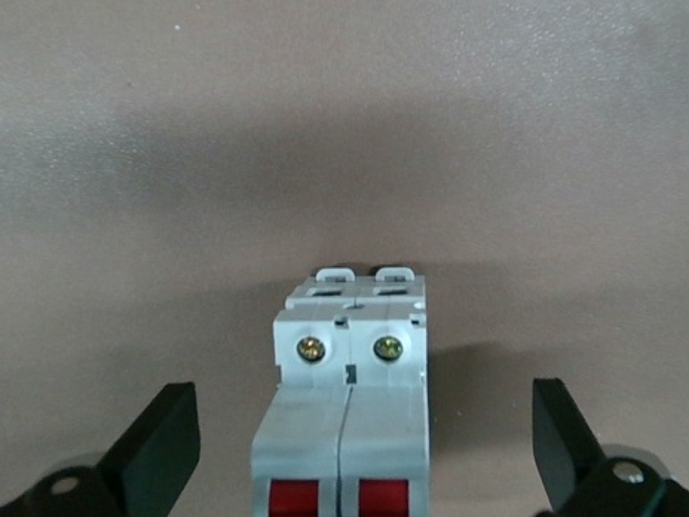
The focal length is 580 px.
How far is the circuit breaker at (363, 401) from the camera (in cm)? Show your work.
Physical span ≈ 3.5 cm
Endpoints: (272, 401), (428, 401)
Span in pixels = 428 − 272 = 156 px
Distance = focal length × physical span / span in pixels = 580 × 3.5 / 156 = 13.0 cm
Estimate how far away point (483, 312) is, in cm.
17.5
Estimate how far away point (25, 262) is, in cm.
17.7
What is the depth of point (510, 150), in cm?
16.8
